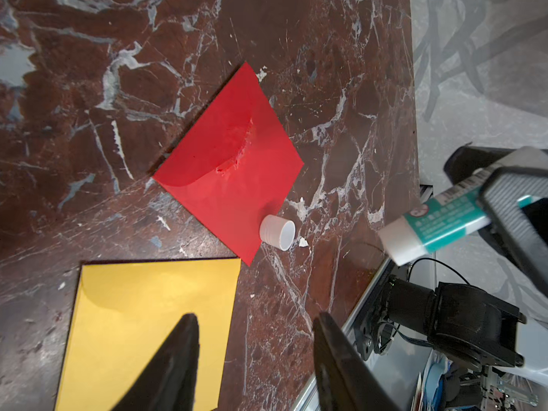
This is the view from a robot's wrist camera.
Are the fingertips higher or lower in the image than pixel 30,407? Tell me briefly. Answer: In the image, the fingertips appear higher than pixel 30,407.
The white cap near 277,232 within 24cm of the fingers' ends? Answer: yes
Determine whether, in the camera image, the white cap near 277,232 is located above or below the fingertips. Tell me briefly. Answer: In the camera image, the white cap near 277,232 is above the fingertips.
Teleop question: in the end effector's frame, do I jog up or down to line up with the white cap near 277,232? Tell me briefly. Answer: Move the gripper down.
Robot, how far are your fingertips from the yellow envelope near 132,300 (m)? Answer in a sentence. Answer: The distance separating the yellow envelope near 132,300 from the fingertips is 0.095m.
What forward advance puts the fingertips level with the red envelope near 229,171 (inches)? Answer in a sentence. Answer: Measured along the approach axis, the fingertips are short of the red envelope near 229,171 by 4.4in.
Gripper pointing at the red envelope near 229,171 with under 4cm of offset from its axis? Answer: yes
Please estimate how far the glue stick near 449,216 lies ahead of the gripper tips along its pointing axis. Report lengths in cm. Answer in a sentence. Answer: Only counting the approach direction, the glue stick near 449,216 is forward of the fingertip plane by 4.6cm.
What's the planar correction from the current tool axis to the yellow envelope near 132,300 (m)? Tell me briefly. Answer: Move the gripper 0.074m left and 0.040m down.
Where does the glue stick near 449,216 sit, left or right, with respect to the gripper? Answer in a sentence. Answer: The lateral correction needed for the glue stick near 449,216 is to the right.
